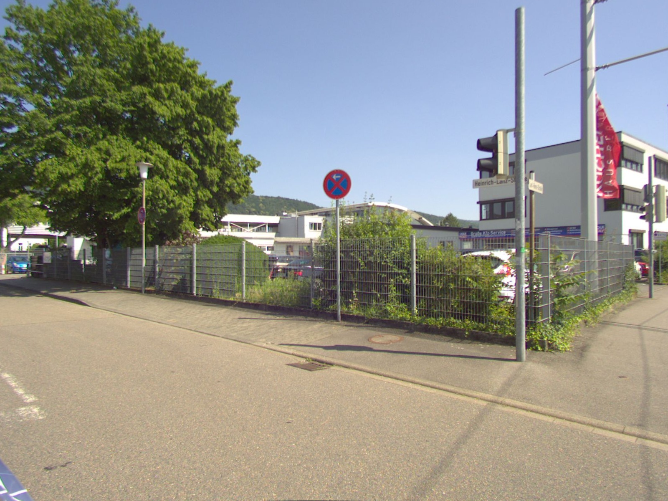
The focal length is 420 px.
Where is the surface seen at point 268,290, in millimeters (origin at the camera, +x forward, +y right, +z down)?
(10202, -1610, 950)

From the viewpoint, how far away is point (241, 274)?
12.4 m

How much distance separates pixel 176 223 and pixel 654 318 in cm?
1500

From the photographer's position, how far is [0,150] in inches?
620

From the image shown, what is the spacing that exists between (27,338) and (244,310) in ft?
14.5

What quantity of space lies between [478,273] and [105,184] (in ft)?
47.8

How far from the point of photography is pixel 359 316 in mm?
7940

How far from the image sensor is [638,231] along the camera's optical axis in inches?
1441

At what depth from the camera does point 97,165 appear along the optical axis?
46.9 feet

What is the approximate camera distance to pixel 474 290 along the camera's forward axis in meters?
7.99

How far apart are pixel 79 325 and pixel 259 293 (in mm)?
4036

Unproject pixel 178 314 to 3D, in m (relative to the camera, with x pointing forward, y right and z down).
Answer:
(10.24, -3.89, 1.55)

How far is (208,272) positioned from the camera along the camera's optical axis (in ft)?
40.3

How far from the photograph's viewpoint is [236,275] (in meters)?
12.3

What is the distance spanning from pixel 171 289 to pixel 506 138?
37.9 feet

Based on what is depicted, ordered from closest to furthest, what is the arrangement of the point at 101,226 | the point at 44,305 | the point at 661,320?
the point at 661,320 → the point at 44,305 → the point at 101,226

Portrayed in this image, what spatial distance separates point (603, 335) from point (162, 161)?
1472 centimetres

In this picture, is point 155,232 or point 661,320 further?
point 155,232

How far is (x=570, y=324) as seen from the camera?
6.76 meters

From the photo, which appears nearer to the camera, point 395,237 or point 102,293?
point 395,237

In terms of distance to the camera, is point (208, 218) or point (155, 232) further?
point (208, 218)

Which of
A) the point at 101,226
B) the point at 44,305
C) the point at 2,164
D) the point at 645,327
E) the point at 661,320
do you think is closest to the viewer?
the point at 645,327

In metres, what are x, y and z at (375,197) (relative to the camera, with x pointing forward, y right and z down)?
(8.22, 0.80, -1.02)
